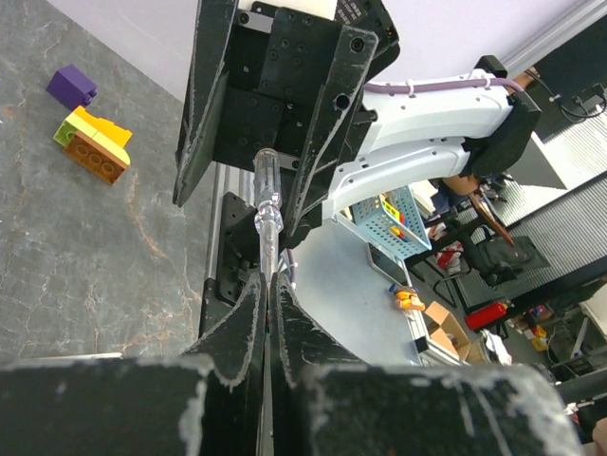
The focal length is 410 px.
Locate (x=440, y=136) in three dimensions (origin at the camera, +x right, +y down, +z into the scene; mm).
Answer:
(150, -101, 464)

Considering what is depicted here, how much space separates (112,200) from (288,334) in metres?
0.420

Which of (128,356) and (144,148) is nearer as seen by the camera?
(128,356)

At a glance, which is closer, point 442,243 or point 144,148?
point 144,148

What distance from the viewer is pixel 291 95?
255 millimetres

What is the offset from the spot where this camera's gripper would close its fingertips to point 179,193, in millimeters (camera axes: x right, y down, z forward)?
(-49, -36, 53)

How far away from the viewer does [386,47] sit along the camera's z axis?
0.319 m

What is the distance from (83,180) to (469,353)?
3172mm

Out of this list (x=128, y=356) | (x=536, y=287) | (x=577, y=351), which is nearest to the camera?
(x=128, y=356)

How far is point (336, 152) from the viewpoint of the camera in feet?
0.831

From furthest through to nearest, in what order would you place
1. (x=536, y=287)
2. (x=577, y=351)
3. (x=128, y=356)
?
(x=577, y=351), (x=536, y=287), (x=128, y=356)

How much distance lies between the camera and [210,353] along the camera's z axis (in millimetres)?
76

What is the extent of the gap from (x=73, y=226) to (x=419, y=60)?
2.219 ft

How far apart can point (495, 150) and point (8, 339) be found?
0.526m

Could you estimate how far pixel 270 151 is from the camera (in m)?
0.227

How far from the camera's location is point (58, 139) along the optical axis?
43.3 centimetres

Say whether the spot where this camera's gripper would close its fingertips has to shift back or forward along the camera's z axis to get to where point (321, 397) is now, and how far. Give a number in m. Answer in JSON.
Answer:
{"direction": "back", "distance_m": 0.116}

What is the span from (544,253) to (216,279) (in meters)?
4.249

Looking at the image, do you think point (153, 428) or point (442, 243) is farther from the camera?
point (442, 243)

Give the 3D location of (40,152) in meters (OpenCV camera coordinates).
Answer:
(-0.275, -0.079, 0.407)

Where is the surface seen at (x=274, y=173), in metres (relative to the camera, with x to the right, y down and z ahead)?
(-0.015, -0.028, 0.209)

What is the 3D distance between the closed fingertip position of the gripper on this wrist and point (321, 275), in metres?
0.568

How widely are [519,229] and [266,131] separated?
4.529m

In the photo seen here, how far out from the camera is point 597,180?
3945mm

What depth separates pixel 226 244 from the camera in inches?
21.33

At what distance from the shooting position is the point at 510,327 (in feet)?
15.254

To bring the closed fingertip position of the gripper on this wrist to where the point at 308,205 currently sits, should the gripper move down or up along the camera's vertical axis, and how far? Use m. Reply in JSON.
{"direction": "up", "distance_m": 0.032}
